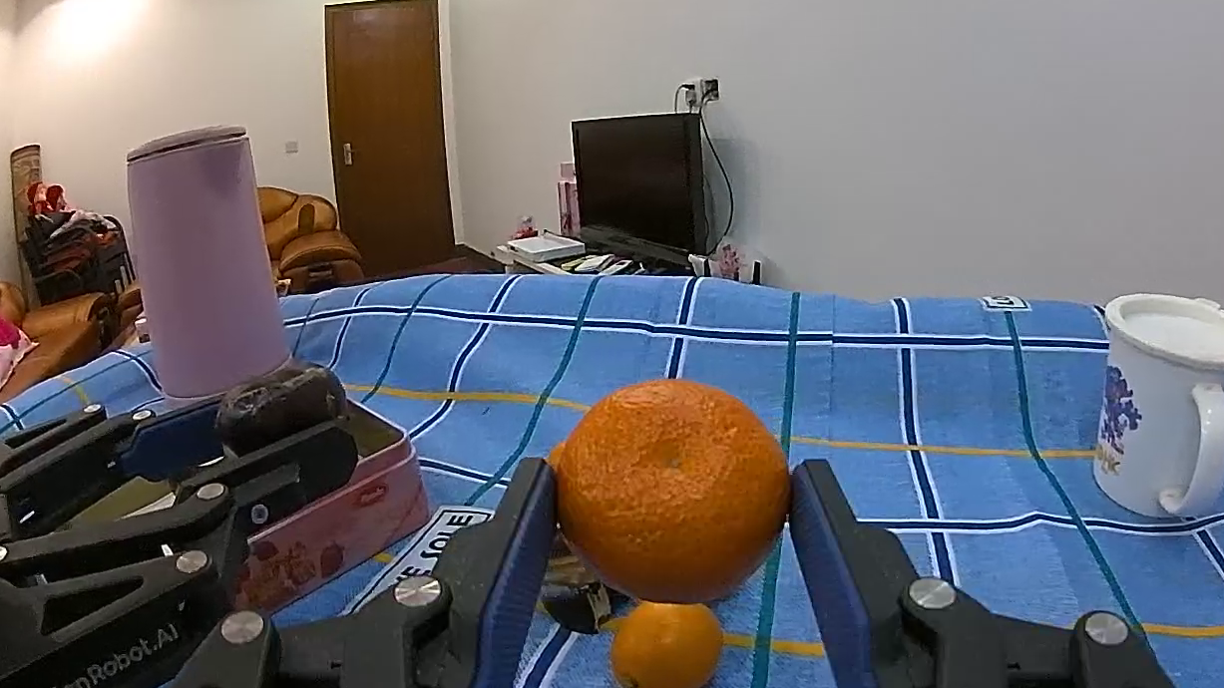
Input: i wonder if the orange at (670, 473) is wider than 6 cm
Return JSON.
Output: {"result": false}
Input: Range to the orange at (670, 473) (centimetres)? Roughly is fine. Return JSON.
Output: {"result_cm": 11}
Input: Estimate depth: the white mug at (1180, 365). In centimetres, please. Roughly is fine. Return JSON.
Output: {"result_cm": 21}
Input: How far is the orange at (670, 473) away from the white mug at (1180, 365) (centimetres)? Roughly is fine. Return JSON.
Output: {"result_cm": 26}
